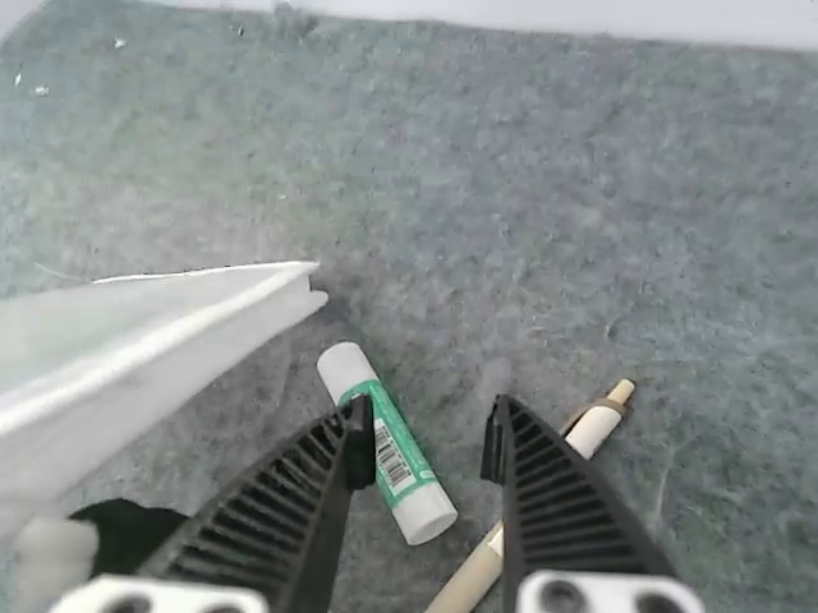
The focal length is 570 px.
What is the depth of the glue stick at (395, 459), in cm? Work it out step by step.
Actual span ≈ 8.7 cm
Edges: (335, 345), (436, 536)
Apparent span = sqrt((436 - 335)^2 + (536 - 345)^2) = 216 px
Depth = focal length * actual span / apparent span = 570 * 8.7 / 216 = 23.0 cm
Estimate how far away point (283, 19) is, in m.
0.392
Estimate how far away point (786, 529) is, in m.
0.187
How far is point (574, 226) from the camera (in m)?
0.251
